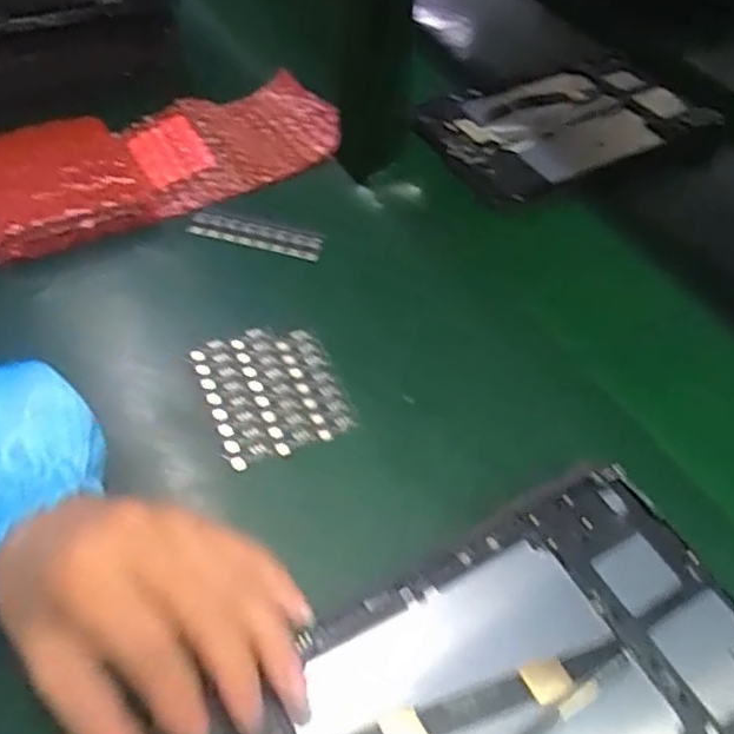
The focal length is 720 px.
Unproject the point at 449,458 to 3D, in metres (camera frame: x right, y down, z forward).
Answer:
(0.048, 0.053, 0.412)

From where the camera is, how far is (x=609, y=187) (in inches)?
21.72

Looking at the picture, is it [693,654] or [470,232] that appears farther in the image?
[470,232]

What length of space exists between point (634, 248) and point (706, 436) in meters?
0.167

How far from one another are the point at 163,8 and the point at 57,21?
8.0 cm

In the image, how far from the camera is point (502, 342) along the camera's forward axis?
1.496 ft

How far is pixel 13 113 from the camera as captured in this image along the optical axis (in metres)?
0.580

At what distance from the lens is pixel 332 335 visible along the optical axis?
47.6cm

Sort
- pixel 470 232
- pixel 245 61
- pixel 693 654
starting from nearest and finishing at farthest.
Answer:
pixel 693 654 < pixel 470 232 < pixel 245 61

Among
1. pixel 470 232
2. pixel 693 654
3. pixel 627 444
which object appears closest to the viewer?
pixel 693 654

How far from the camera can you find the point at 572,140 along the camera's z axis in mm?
576

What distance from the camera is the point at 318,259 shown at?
0.503 meters

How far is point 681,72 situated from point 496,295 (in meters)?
0.350

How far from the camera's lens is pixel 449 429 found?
424 millimetres

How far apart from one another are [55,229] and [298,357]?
0.189m

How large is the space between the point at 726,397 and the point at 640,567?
0.151 meters

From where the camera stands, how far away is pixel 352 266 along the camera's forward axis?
0.501 meters

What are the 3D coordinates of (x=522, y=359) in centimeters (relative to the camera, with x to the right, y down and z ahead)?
(9.8, -0.4, 44.8)

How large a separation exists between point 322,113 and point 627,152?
0.251 metres

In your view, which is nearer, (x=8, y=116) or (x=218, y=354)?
(x=218, y=354)

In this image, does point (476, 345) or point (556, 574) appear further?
point (476, 345)

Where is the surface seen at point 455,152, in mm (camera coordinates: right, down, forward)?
(70, -169, 565)

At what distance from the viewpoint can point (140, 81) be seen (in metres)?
0.594
